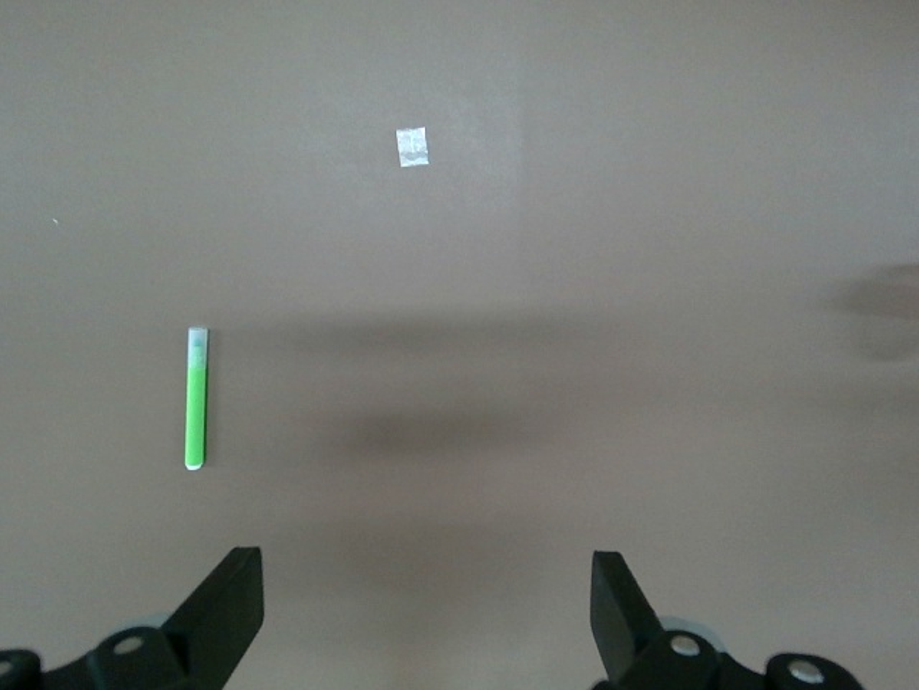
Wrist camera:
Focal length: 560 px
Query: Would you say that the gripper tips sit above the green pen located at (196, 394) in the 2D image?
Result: No
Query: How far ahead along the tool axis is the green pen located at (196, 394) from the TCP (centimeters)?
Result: 33.5 cm
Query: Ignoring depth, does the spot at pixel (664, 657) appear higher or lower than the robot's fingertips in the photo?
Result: Lower
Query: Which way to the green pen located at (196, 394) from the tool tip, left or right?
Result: Left
